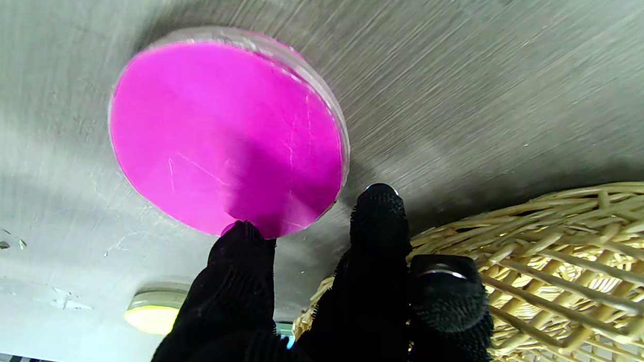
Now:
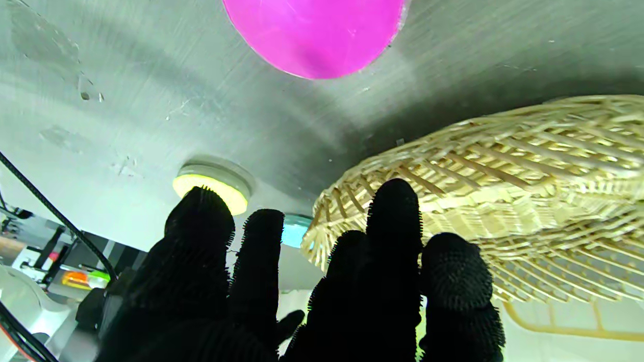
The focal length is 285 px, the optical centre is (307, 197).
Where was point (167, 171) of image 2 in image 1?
[119, 300]
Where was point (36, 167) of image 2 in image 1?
out of view
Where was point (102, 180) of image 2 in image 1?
[46, 315]
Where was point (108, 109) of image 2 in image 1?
[34, 253]
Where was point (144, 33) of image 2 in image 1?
[55, 183]
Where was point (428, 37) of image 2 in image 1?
[385, 155]
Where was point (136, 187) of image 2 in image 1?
[87, 318]
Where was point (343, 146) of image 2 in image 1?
[314, 258]
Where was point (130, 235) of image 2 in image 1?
[93, 358]
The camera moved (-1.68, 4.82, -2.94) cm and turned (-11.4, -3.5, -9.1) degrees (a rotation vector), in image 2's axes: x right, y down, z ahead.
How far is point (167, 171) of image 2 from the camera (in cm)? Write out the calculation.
Same point in image 1: (119, 300)
Lens distortion: small
With the camera's turn undone = (119, 300) rotated by (11.4, 3.5, 9.1) degrees = (141, 210)
Disparity in y = 210 − 171 = 39 px
Pixels from centre = 210 − 197 = 13 px
Depth = (focal length × move down − pixels from centre × move ahead) / disparity = (285 × 4.82 − 13 × (-2.94)) / 39 = (1373.7 − (-38.22)) / 39 = 1411.92 / 39 = 36.2 cm
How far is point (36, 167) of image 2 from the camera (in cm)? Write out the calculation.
Same point in image 1: out of view, so can't triangulate
Depth by eye ≈ 43.3 cm
